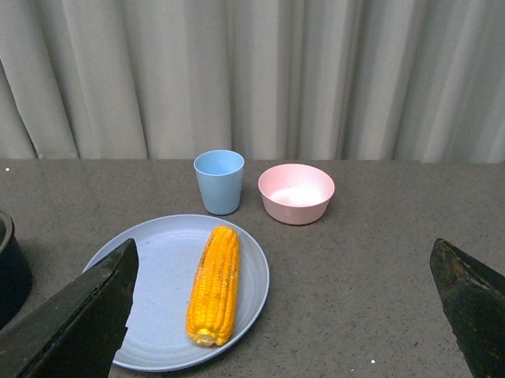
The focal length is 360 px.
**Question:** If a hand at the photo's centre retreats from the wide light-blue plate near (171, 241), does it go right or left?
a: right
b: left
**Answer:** a

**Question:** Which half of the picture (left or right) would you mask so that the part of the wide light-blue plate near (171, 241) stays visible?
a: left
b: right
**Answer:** b

